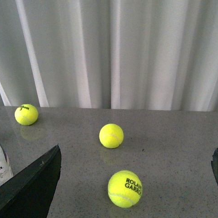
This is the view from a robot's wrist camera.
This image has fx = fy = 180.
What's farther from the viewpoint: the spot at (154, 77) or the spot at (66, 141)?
The spot at (154, 77)
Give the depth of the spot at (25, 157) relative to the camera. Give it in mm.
Approx. 479 mm
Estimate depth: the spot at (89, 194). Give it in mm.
Approx. 378 mm
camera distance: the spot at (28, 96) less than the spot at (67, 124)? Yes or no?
No
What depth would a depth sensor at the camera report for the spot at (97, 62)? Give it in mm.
Approx. 635 mm
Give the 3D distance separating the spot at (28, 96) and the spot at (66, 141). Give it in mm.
Approx. 318 mm
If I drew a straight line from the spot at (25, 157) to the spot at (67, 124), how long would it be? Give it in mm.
Approx. 177 mm
